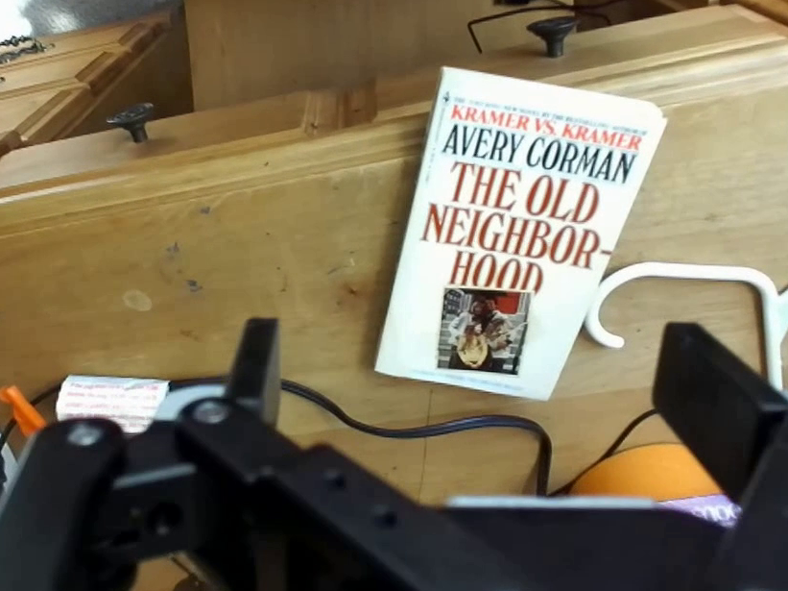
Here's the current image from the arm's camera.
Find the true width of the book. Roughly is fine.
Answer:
106 mm
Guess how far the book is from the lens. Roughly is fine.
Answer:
360 mm
